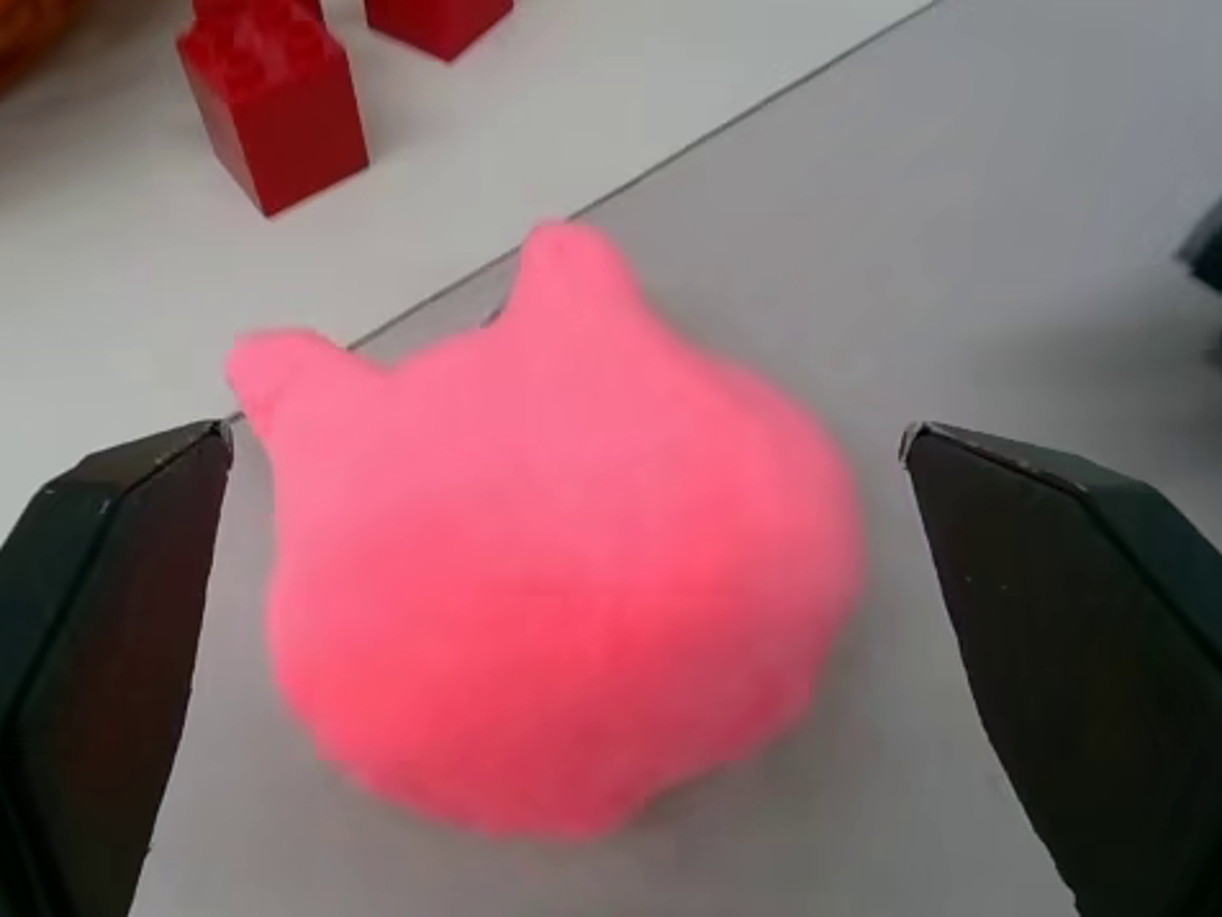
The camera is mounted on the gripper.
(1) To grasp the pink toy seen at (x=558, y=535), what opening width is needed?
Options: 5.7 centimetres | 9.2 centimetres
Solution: 9.2 centimetres
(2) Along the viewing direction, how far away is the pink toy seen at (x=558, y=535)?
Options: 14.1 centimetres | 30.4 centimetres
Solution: 14.1 centimetres
